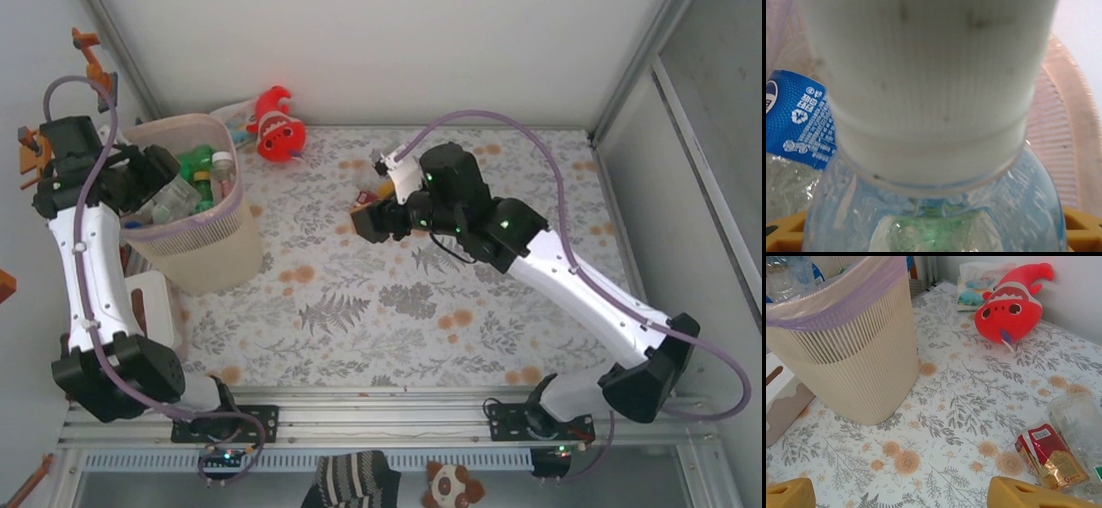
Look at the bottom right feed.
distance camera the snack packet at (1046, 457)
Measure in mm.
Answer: 350 mm
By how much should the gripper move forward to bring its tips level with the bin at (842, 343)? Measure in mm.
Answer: 253 mm
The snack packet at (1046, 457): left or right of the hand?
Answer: Right
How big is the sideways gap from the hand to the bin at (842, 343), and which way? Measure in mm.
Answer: Left by 74 mm
